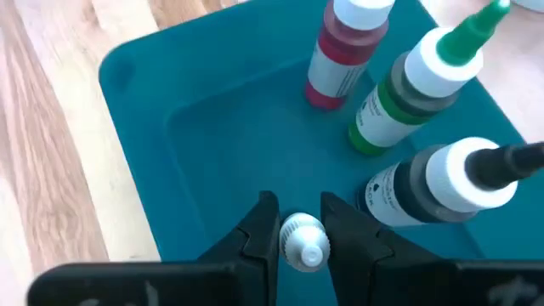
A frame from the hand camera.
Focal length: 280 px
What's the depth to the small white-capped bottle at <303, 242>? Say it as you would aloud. Eight centimetres
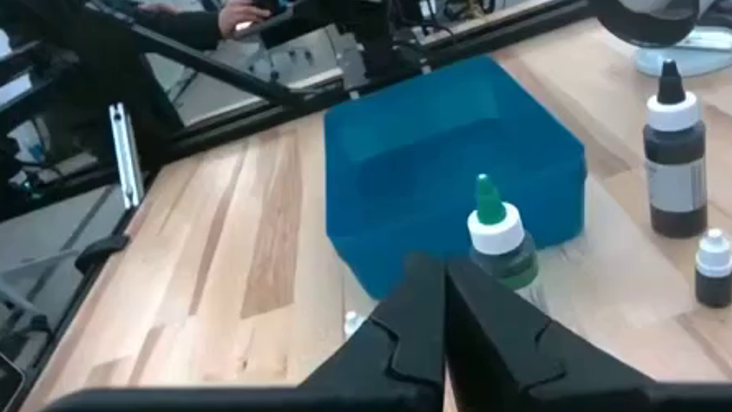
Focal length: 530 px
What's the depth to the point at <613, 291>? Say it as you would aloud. Thirty-three centimetres
